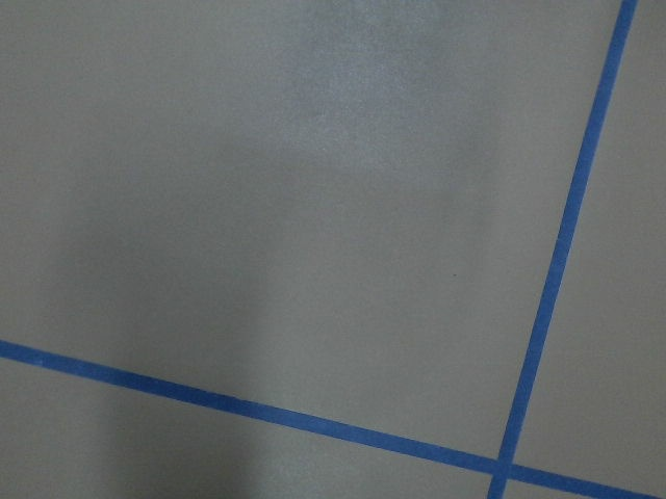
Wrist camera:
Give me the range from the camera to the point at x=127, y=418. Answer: 286 mm
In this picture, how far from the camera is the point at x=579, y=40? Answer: 304 mm
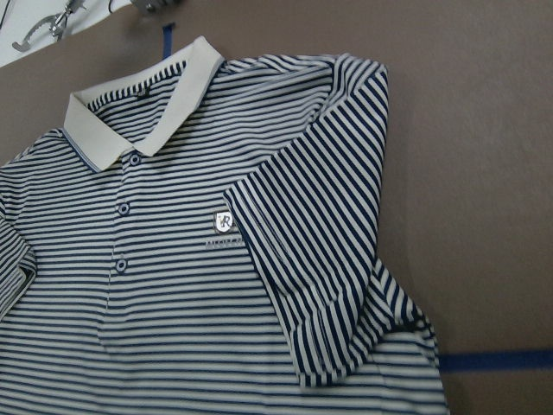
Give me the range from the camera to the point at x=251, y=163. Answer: 323 mm
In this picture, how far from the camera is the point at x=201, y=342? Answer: 286 mm
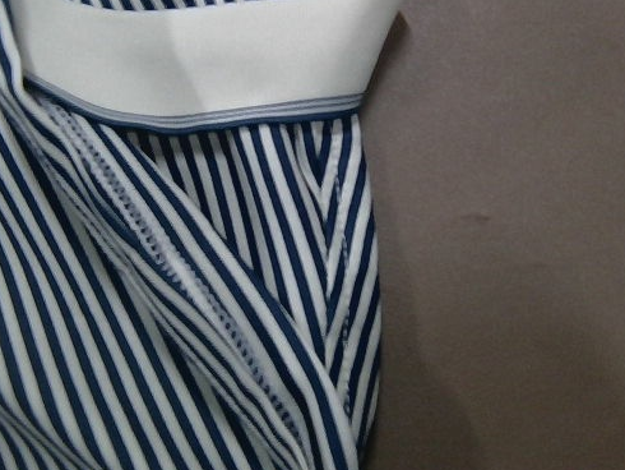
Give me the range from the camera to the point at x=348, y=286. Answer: 165 mm
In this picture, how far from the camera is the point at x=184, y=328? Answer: 158 mm
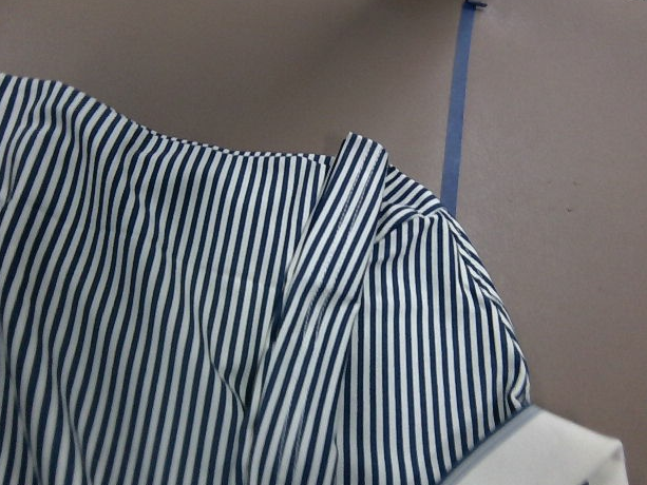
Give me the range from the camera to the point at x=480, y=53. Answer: 342 mm
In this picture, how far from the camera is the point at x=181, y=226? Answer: 257 mm
